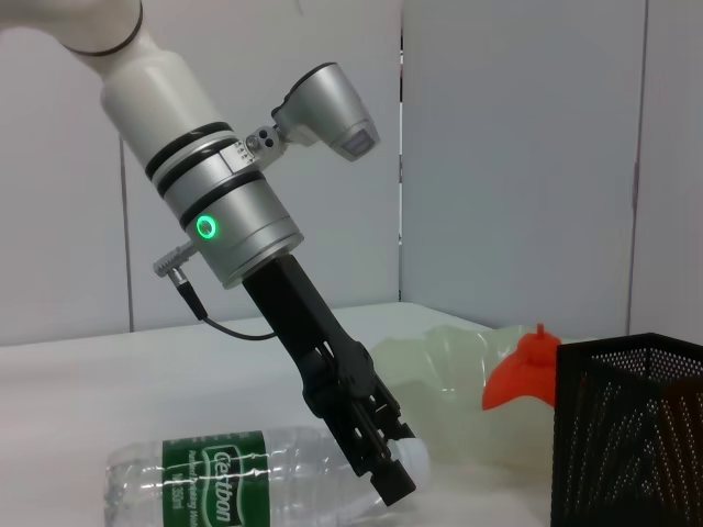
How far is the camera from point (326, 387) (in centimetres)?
35.8

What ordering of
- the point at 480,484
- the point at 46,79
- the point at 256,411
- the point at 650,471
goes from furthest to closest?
the point at 46,79
the point at 256,411
the point at 480,484
the point at 650,471

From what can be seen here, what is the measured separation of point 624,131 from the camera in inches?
27.87

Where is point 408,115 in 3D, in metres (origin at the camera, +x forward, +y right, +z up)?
(1.005, 0.074, 0.226)

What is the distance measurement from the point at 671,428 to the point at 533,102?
570 millimetres

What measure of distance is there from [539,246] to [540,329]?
31.9cm

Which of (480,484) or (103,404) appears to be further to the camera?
(103,404)

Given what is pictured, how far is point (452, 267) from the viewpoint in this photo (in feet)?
3.13

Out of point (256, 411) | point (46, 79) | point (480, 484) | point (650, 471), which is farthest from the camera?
point (46, 79)

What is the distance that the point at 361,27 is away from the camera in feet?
3.15

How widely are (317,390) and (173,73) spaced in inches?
7.56

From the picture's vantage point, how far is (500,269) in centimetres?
87.3

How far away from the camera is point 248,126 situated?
2.959ft

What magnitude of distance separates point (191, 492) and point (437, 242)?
2.245 ft

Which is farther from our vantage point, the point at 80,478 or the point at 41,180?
the point at 41,180

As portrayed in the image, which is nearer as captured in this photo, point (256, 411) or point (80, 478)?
point (80, 478)

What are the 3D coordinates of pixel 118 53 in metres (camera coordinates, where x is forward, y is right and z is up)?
(0.364, -0.131, 0.115)

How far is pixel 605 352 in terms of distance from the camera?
378 millimetres

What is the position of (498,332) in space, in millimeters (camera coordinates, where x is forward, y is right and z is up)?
(623, 130, -63)

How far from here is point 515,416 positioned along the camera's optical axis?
0.43 meters

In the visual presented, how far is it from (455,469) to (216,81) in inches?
24.10

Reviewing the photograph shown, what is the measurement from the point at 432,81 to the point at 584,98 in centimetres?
26.6

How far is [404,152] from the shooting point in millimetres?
1017
